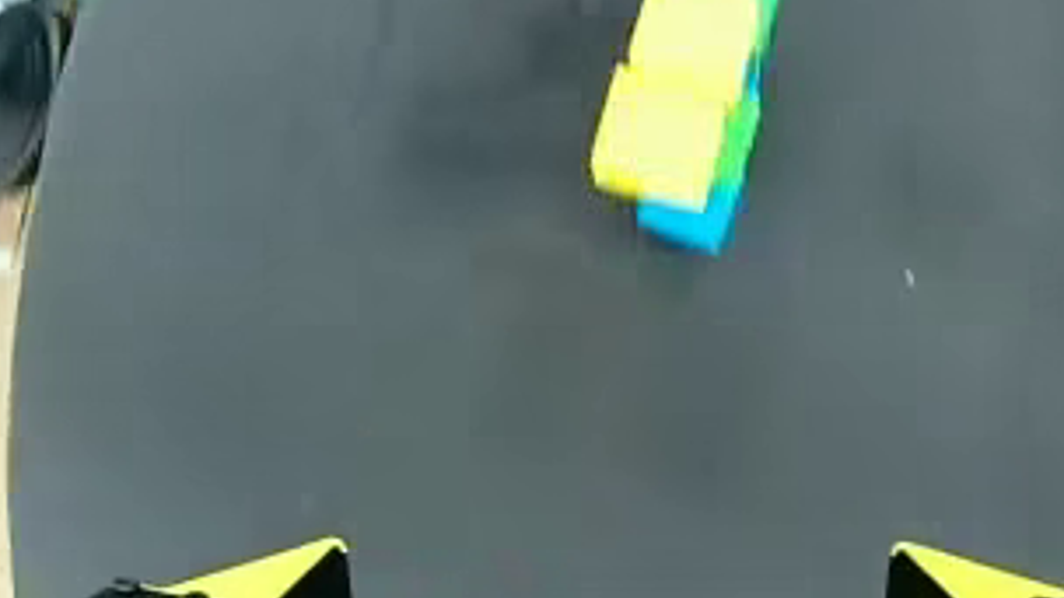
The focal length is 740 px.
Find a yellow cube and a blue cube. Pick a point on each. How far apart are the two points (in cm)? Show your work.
Yellow cube: at (656, 148), depth ≈ 19.6 cm
Blue cube: at (701, 232), depth ≈ 25.4 cm
Gap in the image plane ≈ 2.7 cm
Depth gap = 25.4 − 19.6 = 5.8 cm
Straight-line distance = √(gap in the image plane² + depth gap²) = √(2.7² + 5.8²) = 6.4 cm
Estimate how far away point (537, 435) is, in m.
0.294
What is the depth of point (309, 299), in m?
0.306
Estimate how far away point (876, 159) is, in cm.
27.2
